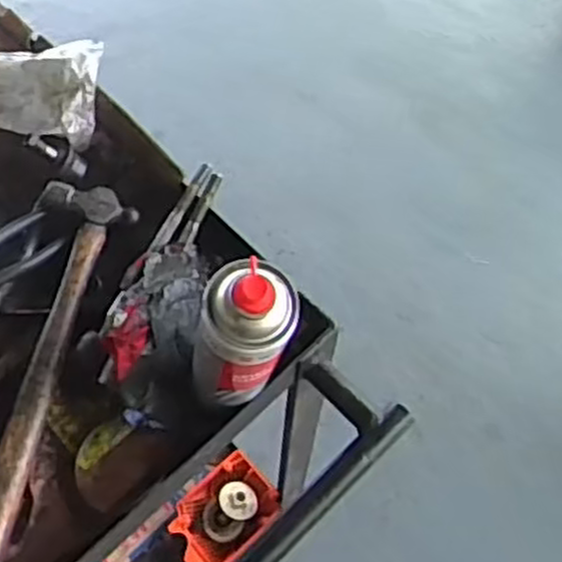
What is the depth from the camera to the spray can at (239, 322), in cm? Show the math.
Edges: (273, 267), (201, 400)
True size parallel to the image plane ≈ 11.2 cm
Size in the image = √((273 - 201)² + (400 - 267)²) = 151 px
Focal length ≈ 780 px
Depth = focal length · true size / size in the image = 780 · 11.2 / 151 = 57.9 cm
